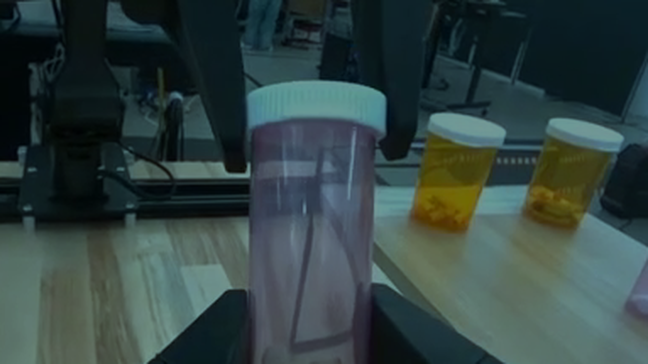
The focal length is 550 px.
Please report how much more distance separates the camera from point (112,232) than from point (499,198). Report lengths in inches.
5.2 inches

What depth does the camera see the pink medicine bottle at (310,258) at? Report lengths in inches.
4.0 inches

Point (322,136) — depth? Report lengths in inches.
4.1 inches

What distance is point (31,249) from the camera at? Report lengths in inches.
20.1 inches

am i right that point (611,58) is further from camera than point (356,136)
Yes

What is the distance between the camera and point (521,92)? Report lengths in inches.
220.6 inches

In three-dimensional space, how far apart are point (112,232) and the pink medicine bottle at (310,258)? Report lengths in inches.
20.5 inches

